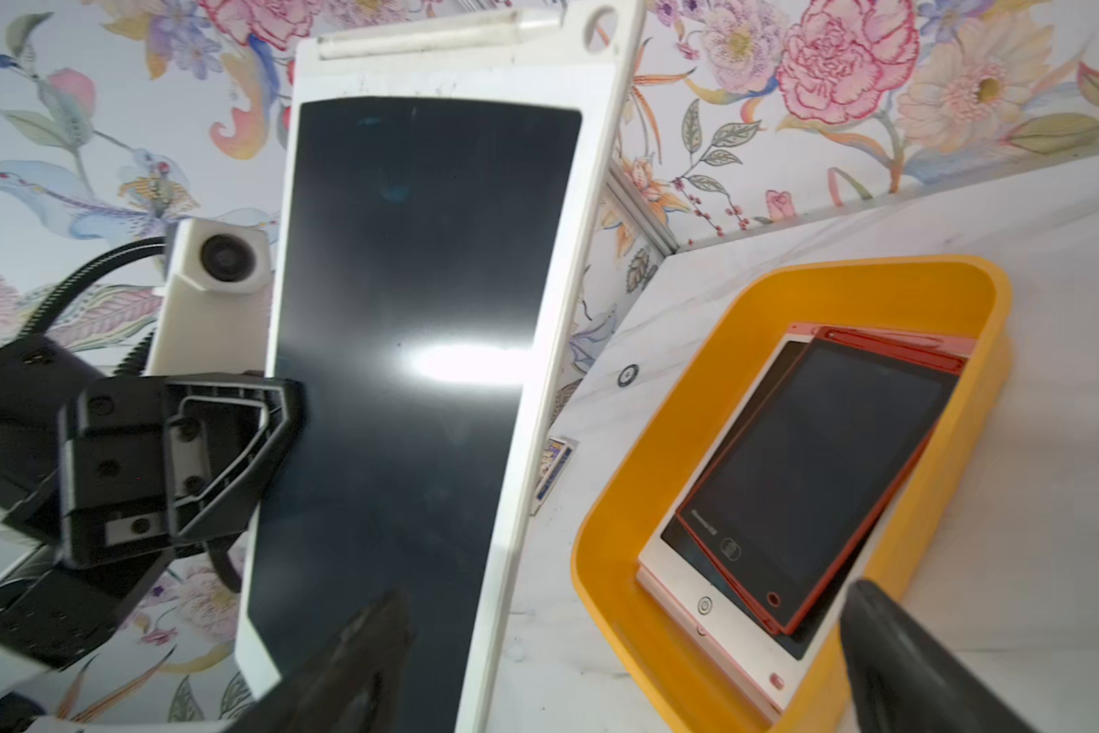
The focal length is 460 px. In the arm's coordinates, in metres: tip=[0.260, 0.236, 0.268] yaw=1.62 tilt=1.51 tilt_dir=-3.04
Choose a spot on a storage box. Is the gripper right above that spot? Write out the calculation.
Storage box: at (987, 362)
Going straight down, the gripper lands: below the picture
Offset right in the picture ≈ 0.134 m
Offset up in the picture ≈ 0.182 m
Picture right, in the arm's axes = (cos(yaw), sin(yaw)) = (cos(1.62), sin(1.62)) = (-0.049, 0.999)
Picture up, in the arm's axes = (-sin(yaw), cos(yaw)) = (-0.999, -0.049)
Move = offset right × picture right + offset up × picture up = 0.134 × (-0.049, 0.999) + 0.182 × (-0.999, -0.049) = (-0.188, 0.125) m
New position = tip + move = (0.260, 0.236) + (-0.188, 0.125) = (0.072, 0.361) m
Length of the move = √((-0.188)² + 0.125²) = 0.226 m
Lined up (within 0.02 m)? 0.226 ≥ 0.02, so no
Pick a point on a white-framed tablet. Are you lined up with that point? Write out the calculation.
White-framed tablet: at (716, 607)
Going straight down, the gripper lands: below the picture
Offset right in the picture ≈ -0.098 m
Offset up in the picture ≈ 0.153 m
Picture right, in the arm's axes = (cos(yaw), sin(yaw)) = (cos(1.62), sin(1.62)) = (-0.049, 0.999)
Picture up, in the arm's axes = (-sin(yaw), cos(yaw)) = (-0.999, -0.049)
Move = offset right × picture right + offset up × picture up = -0.098 × (-0.049, 0.999) + 0.153 × (-0.999, -0.049) = (-0.148, -0.105) m
New position = tip + move = (0.260, 0.236) + (-0.148, -0.105) = (0.112, 0.131) m
Length of the move = √((-0.148)² + (-0.105)²) = 0.181 m
Lined up (within 0.02 m)? 0.181 ≥ 0.02, so no
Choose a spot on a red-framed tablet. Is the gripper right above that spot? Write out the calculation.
Red-framed tablet: at (823, 478)
Going straight down, the gripper lands: below the picture
Offset right in the picture ≈ 0.015 m
Offset up in the picture ≈ 0.195 m
Picture right, in the arm's axes = (cos(yaw), sin(yaw)) = (cos(1.62), sin(1.62)) = (-0.049, 0.999)
Picture up, in the arm's axes = (-sin(yaw), cos(yaw)) = (-0.999, -0.049)
Move = offset right × picture right + offset up × picture up = 0.015 × (-0.049, 0.999) + 0.195 × (-0.999, -0.049) = (-0.196, 0.005) m
New position = tip + move = (0.260, 0.236) + (-0.196, 0.005) = (0.064, 0.241) m
Length of the move = √((-0.196)² + 0.005²) = 0.196 m
Lined up (within 0.02 m)? 0.196 ≥ 0.02, so no
